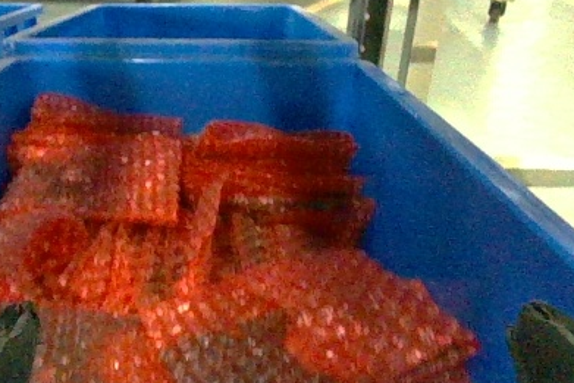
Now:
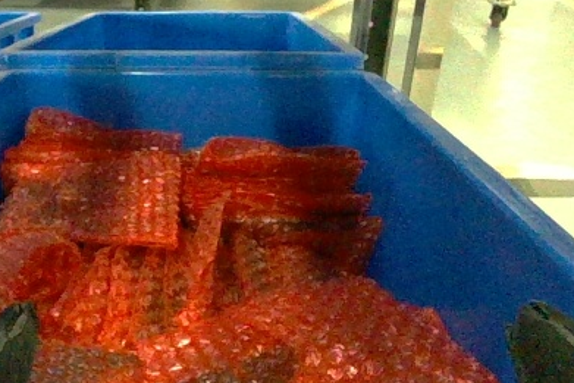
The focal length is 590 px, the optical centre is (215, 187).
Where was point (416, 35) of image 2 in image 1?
[411, 29]
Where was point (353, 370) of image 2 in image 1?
[341, 330]
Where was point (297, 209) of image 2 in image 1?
[292, 189]
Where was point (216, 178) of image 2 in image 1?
[215, 160]
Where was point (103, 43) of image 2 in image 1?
[105, 32]
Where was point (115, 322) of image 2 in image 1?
[118, 290]
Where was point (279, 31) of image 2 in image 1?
[278, 22]
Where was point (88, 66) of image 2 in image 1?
[91, 54]
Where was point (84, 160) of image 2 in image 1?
[88, 143]
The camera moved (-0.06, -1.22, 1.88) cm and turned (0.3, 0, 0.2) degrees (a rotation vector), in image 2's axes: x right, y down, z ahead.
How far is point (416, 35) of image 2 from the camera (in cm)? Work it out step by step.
Match in image 1: (411, 29)
Lens distortion: small
Without the rotation = (411, 29) rotated by (-0.3, 0, -0.2) degrees = (410, 32)
Parallax in x = 410 - 416 = -6 px, too small to triangulate
Depth: about 80.5 cm
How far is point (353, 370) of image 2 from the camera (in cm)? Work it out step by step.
Match in image 1: (341, 330)
Lens distortion: small
Without the rotation = (341, 330) rotated by (-0.3, 0, -0.2) degrees = (342, 333)
Parallax in y = 333 - 370 = -37 px
Pixels from centre = 333 - 187 = 146 px
Depth = (focal length * move down - pixels from centre * move ahead) / parallax = (590 * (-1.22) - 146 * 1.88) / (-37) = (-719.8 - 274.48) / (-37) = -994.28 / (-37) = 26.9 cm
